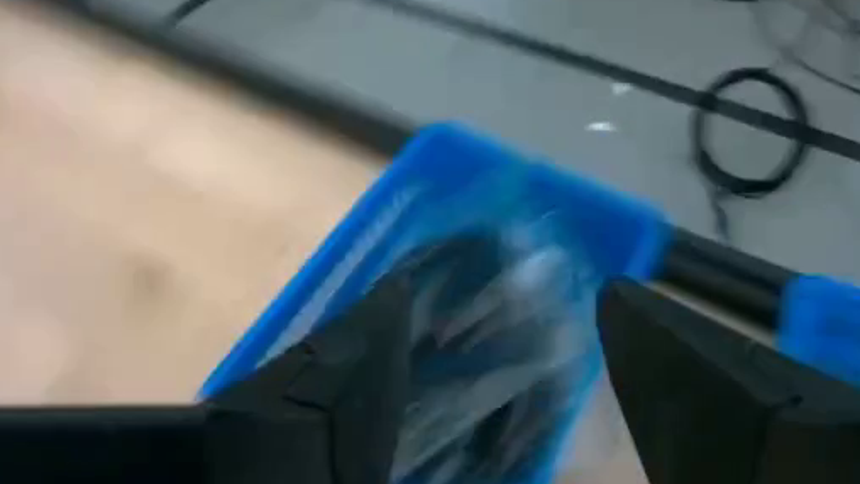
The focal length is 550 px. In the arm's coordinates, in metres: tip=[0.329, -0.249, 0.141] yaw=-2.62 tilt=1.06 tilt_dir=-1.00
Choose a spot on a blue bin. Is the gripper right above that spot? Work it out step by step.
Blue bin: pixel (622, 231)
Where the gripper would land: (502, 427)
Error right in the image ≈ 0.054 m
Error up in the image ≈ 0.081 m
Image right, in the arm's axes = (cos(yaw), sin(yaw)) = (cos(-2.62), sin(-2.62)) = (-0.867, -0.498)
Image up, in the arm's axes = (-sin(yaw), cos(yaw)) = (0.498, -0.867)
Move = error right × image right + error up × image up = 0.054 × (-0.867, -0.498) + 0.081 × (0.498, -0.867) = (-0.006, -0.097) m
New position = tip + move = (0.329, -0.249) + (-0.006, -0.097) = (0.323, -0.346) m
Distance to move = √((-0.006)² + (-0.097)²) = 0.097 m
Lined up (within 0.02 m)? 0.097 ≥ 0.02, so no
